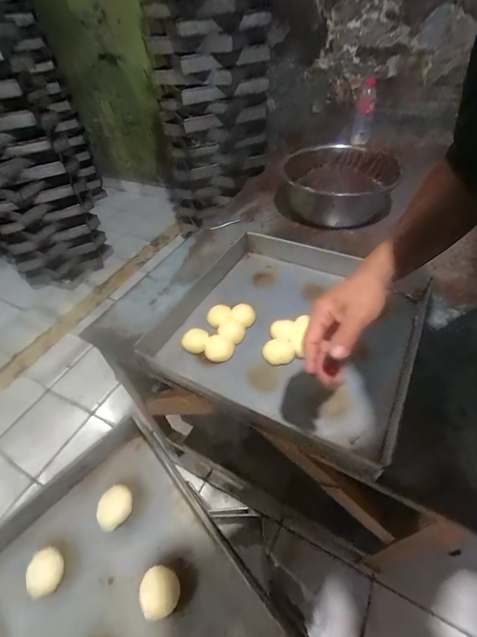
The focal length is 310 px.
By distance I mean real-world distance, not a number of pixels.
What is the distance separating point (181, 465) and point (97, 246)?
1.707 meters

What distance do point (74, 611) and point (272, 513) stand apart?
0.773 m

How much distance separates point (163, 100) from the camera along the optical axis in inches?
74.64

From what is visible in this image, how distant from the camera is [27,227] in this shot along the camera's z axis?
1.853 metres

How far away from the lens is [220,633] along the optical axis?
1.357ft

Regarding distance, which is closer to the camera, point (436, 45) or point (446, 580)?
point (446, 580)

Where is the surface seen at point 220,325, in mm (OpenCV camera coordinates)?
(-38, 14, 669)

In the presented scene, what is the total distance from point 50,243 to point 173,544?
1.988 meters

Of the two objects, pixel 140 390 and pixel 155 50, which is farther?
pixel 155 50

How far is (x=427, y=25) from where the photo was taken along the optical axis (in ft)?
4.597

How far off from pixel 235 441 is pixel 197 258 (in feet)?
1.895

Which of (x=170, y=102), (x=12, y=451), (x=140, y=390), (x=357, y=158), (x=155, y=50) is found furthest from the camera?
(x=170, y=102)

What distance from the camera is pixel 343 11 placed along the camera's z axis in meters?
1.481

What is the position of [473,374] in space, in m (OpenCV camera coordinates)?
(0.422, 0.101, 0.563)

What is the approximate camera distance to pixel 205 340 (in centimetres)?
64.9

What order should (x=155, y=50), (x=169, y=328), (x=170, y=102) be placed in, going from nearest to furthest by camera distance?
(x=169, y=328) → (x=155, y=50) → (x=170, y=102)

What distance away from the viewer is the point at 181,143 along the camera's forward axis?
1.952 metres

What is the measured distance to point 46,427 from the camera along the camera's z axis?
1.503 metres

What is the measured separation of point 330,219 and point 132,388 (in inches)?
29.63

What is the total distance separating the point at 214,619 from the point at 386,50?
2147 millimetres

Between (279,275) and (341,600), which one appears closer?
(279,275)

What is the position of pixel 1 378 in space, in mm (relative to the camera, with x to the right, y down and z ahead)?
(-1277, 324, 1693)

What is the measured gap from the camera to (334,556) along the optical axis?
1.007m
